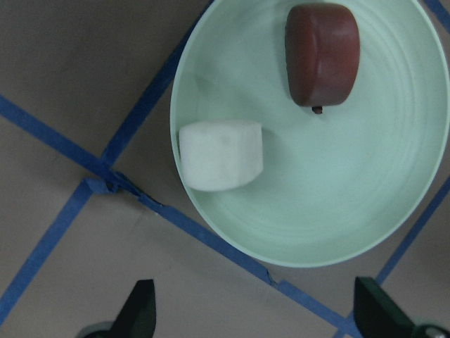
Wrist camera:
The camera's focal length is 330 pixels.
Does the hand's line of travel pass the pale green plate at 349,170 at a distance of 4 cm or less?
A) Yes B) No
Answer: B
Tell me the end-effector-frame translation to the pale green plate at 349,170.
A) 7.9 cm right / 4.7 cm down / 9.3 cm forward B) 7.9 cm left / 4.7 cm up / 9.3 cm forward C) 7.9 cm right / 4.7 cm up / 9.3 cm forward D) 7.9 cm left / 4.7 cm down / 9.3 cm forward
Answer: C
